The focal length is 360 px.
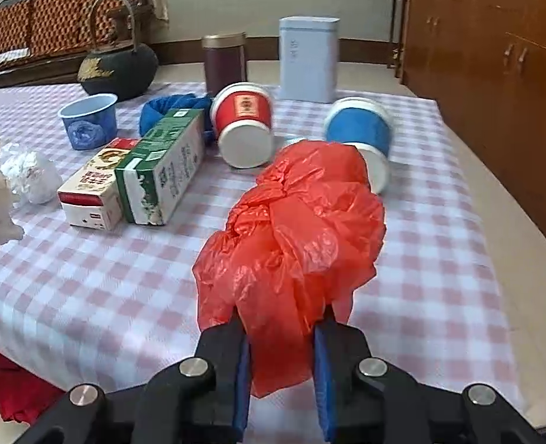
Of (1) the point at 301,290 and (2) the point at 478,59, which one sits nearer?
(1) the point at 301,290

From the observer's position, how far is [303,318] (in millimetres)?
96

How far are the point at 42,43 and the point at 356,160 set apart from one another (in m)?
3.063

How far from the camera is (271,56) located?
254.5 centimetres

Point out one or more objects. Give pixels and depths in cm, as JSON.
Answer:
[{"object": "pale tin", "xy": [309, 59], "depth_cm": 48.0}, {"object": "red paper cup", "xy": [243, 128], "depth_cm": 32.8}, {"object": "green carton", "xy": [163, 174], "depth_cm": 27.7}, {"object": "bunched red plastic bag", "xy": [298, 232], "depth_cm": 10.9}]

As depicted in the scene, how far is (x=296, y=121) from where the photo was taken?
0.458m

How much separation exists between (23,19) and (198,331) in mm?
3191

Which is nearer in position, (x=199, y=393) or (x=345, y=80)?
(x=199, y=393)

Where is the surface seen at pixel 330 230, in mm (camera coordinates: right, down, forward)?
(17, 3, 105)

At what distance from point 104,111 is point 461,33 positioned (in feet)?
5.180

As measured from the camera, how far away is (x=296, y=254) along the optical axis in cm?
10.3

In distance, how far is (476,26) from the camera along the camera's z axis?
117.8cm

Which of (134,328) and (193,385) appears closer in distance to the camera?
(193,385)

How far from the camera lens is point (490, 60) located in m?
1.133

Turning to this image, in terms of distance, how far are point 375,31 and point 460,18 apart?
48.23 inches

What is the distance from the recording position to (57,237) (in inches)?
10.90

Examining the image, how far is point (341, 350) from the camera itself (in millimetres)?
87

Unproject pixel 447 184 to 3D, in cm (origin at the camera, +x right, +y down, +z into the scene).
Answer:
(17.5, -3.7, 33.1)
